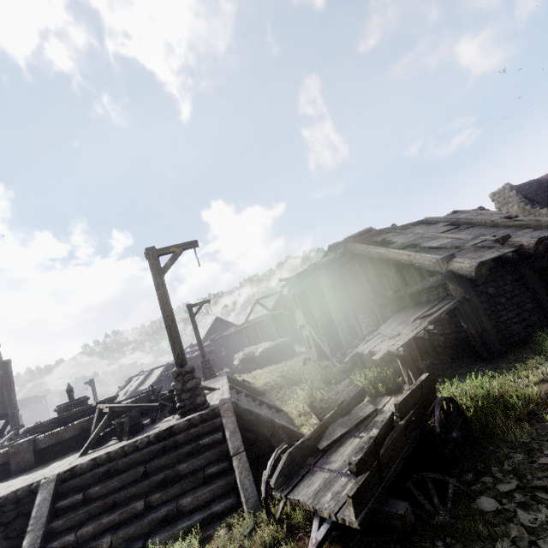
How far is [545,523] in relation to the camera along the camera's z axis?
113 inches

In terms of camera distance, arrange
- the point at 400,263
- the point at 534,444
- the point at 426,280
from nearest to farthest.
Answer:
the point at 534,444 < the point at 426,280 < the point at 400,263

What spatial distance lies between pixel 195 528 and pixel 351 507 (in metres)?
3.38

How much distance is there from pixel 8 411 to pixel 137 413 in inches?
496

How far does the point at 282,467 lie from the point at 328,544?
1.04 metres

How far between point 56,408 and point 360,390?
1134 cm

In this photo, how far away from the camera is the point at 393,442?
3770 millimetres

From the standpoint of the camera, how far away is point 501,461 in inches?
154

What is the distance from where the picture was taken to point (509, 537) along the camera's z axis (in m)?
2.86

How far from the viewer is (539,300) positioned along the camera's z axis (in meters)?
8.93

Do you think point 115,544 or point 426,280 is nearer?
point 115,544

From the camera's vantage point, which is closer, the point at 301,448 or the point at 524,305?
the point at 301,448

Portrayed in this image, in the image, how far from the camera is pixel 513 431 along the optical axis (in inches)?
175

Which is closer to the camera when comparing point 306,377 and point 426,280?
point 426,280

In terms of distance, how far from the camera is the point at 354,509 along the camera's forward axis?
3.02 metres

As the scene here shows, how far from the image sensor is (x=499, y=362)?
24.4 feet

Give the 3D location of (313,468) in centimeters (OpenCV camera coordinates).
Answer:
(61, 300, 423)

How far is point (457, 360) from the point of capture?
8664mm

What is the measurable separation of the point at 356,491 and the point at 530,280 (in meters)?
9.93

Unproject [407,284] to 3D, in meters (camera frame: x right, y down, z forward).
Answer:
(5.34, 0.43, 10.99)

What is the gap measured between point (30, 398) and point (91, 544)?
2918 inches

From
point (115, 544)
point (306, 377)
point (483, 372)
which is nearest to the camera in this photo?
point (115, 544)

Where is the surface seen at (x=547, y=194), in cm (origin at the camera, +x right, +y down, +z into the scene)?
(2602, -753, 2606)
